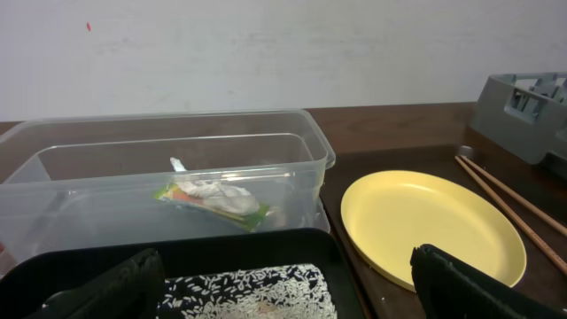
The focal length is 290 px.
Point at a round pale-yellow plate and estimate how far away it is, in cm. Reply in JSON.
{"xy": [408, 209], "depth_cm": 35.2}
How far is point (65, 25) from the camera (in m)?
0.468
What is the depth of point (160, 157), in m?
0.356
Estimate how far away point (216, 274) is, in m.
0.270
